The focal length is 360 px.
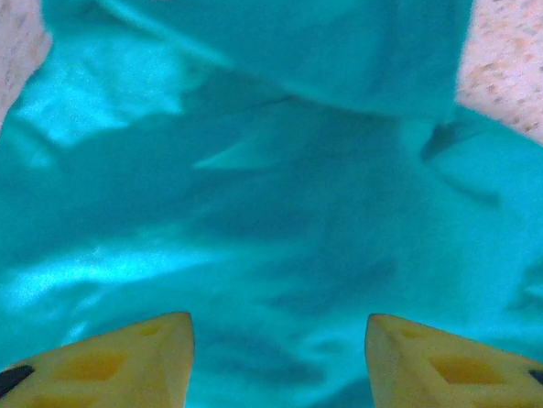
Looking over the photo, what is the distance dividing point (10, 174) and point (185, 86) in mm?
77

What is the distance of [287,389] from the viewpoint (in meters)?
0.136

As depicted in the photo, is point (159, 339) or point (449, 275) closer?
point (159, 339)

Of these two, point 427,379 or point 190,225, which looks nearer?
point 427,379

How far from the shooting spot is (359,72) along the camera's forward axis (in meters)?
0.128

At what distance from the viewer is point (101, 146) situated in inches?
5.40

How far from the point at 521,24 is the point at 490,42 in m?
0.012

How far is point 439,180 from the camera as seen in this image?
129 mm

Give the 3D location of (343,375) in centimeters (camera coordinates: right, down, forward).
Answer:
(2.8, 6.5, 13.6)

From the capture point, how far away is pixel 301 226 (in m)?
0.134

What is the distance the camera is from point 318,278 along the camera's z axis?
0.442 ft

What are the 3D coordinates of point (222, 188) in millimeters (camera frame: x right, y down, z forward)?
(-19, -6, 135)

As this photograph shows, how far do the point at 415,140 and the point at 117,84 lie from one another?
0.112 meters

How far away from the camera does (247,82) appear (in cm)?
13.2

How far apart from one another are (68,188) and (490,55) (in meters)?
0.167

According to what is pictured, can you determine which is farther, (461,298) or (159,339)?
(461,298)

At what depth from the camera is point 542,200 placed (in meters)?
0.127

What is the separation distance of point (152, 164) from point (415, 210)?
0.100 meters

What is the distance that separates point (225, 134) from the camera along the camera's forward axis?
13.4 centimetres

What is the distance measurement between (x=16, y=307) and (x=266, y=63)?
0.134m

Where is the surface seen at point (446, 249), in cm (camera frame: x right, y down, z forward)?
(6.4, 1.7, 13.0)
